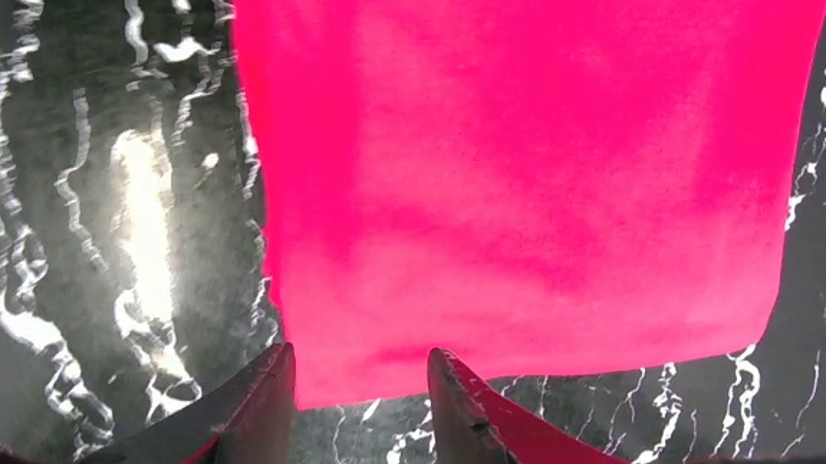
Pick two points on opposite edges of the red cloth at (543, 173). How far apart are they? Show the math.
Real span ≈ 24.3 cm
Edge pixels: (265, 173), (790, 173)
Span in the image = 790 - 265 = 525 px
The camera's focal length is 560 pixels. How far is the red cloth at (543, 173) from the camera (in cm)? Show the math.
Distance = focal length × real span / span in the image = 560 × 24.3 / 525 = 25.9 cm
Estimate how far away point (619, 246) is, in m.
0.260
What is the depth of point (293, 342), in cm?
26.8
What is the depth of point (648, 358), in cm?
28.8
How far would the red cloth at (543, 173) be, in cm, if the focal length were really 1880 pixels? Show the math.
Distance = focal length × real span / span in the image = 1880 × 24.3 / 525 = 87.0 cm
